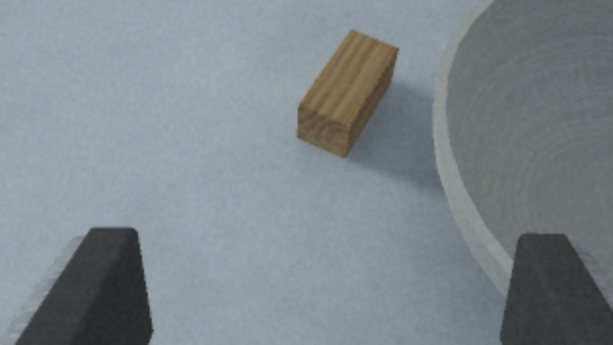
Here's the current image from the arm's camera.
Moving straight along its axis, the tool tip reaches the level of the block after 101mm.
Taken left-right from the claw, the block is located 5mm to the right.
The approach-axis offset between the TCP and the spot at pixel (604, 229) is 80mm.
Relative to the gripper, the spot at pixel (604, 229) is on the right.
